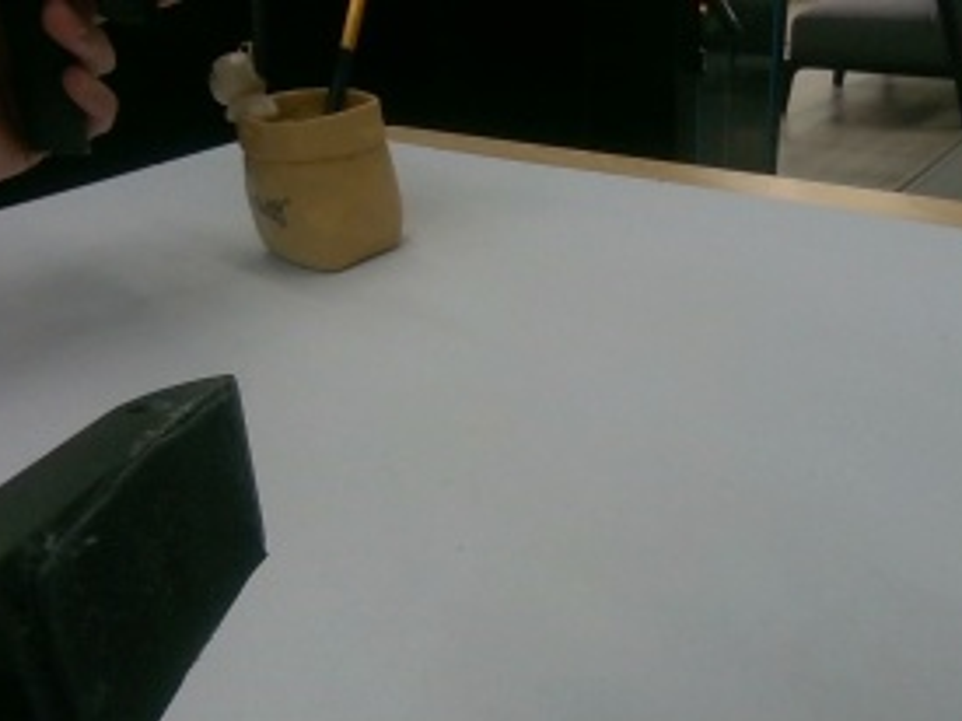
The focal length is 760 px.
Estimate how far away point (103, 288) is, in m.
0.405
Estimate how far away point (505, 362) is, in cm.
30.8
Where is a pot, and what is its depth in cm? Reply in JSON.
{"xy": [323, 176], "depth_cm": 37.2}
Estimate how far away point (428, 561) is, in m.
0.217
